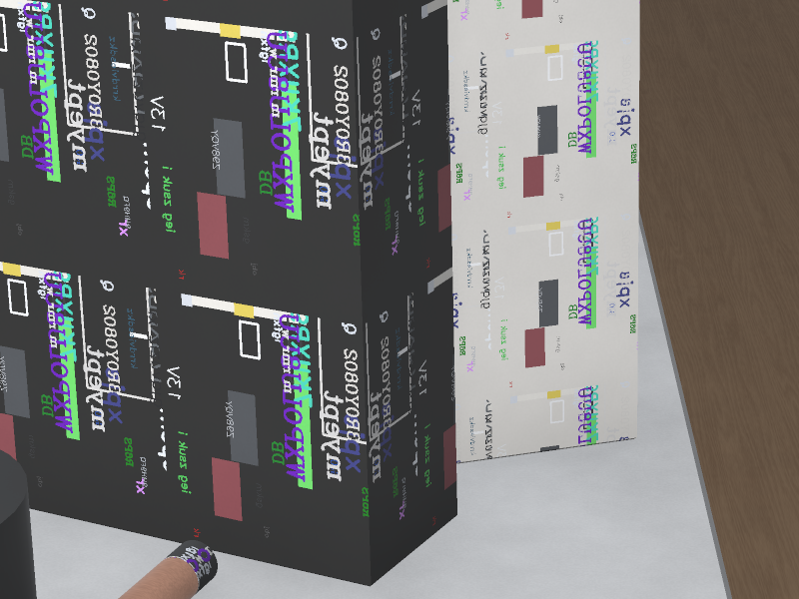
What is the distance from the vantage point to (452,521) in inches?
33.49

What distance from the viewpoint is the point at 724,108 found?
4.485 meters

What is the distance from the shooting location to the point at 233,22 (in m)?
0.766

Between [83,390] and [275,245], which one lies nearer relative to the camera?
[275,245]

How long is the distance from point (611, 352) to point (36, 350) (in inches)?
7.62

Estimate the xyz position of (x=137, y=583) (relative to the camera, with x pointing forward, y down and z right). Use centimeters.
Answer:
(78.5, 8.4, -7.7)

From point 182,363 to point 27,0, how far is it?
0.394ft

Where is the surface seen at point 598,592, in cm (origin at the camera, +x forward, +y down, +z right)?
(80.1, 8.8, 6.0)

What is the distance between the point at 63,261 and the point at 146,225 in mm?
36

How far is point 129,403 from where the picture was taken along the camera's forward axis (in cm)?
83.2

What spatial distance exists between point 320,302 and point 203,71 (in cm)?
7.6

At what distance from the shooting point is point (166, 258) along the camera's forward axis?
806 millimetres

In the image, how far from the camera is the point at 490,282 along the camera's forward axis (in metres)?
0.873

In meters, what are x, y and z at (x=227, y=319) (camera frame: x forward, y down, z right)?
(0.802, 0.006, -0.052)

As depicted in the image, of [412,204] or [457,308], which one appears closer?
[412,204]

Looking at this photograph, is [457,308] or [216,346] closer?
[216,346]

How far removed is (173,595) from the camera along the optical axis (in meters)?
0.785

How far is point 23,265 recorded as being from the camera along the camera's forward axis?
0.835 metres

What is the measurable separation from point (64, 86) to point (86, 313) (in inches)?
2.89

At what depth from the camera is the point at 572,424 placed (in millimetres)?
899

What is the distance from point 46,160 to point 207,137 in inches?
2.42
